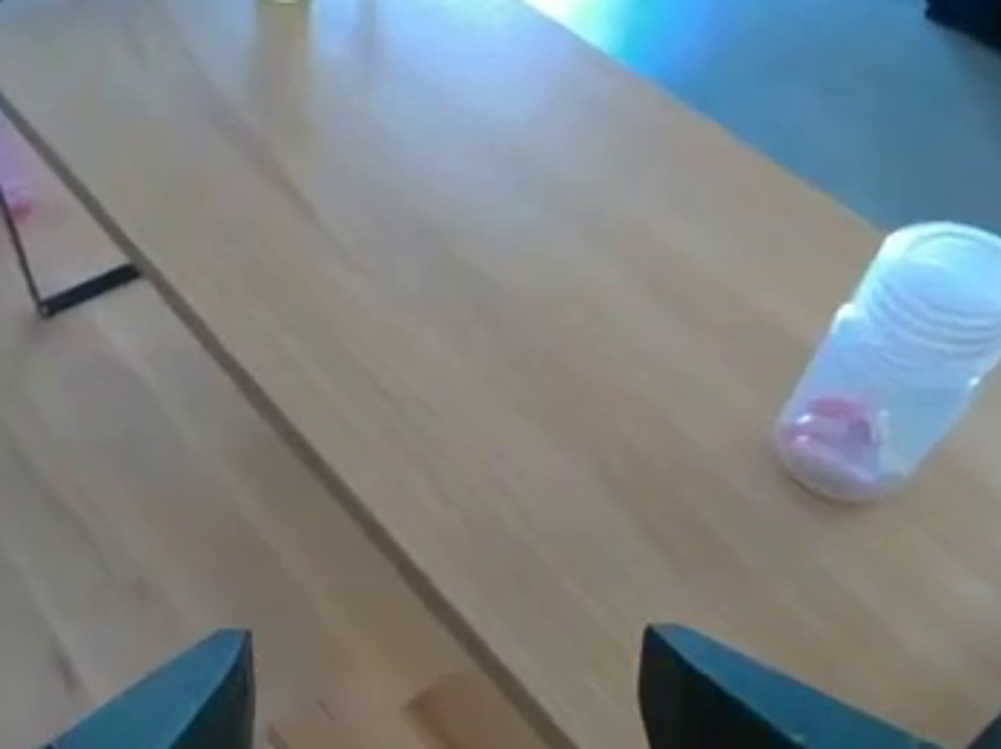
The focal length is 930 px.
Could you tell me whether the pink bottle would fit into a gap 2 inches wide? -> yes
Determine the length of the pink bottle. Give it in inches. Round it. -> 3 inches
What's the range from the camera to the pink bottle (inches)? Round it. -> 8 inches
